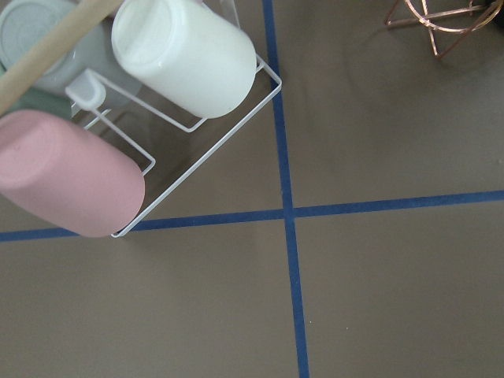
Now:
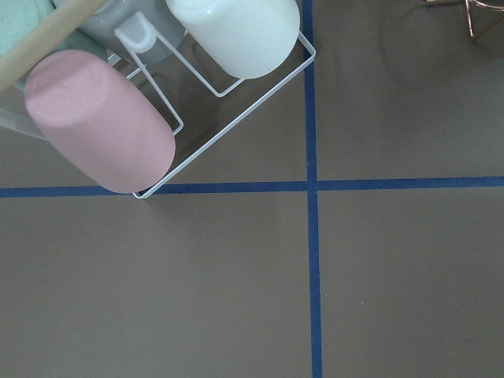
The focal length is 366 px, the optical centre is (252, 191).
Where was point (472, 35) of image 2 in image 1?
[437, 54]
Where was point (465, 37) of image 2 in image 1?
[429, 56]
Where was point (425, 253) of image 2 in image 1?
[406, 275]
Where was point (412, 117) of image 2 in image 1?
[383, 139]
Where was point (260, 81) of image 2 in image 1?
[229, 113]
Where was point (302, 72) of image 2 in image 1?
[271, 102]
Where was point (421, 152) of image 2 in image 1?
[395, 173]
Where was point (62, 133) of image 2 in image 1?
[18, 193]
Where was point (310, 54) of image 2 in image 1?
[277, 84]
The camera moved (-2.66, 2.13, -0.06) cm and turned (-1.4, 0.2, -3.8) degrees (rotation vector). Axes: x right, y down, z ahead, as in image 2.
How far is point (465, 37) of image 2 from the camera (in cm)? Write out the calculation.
In image 1: (429, 56)
Lens distortion: small
Without the rotation = (429, 56) rotated by (1.4, -0.2, 3.8) degrees = (438, 58)
Disparity in x = 438 − 465 = -27 px
Pixels from centre = 438 − 252 = 186 px
Depth = (focal length × move right − pixels from centre × move ahead) / disparity = (366 × (-2.66) − 186 × (-0.06)) / (-27) = (-973.56 − (-11.16)) / (-27) = -962.4 / (-27) = 35.6 cm
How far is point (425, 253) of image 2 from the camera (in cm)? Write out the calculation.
In image 1: (406, 275)
Lens distortion: small
Without the rotation = (406, 275) rotated by (1.4, -0.2, 3.8) degrees = (398, 275)
Disparity in x = 398 − 425 = -27 px
Pixels from centre = 398 − 252 = 146 px
Depth = (focal length × move right − pixels from centre × move ahead) / disparity = (366 × (-2.66) − 146 × (-0.06)) / (-27) = (-973.56 − (-8.76)) / (-27) = -964.8 / (-27) = 35.7 cm
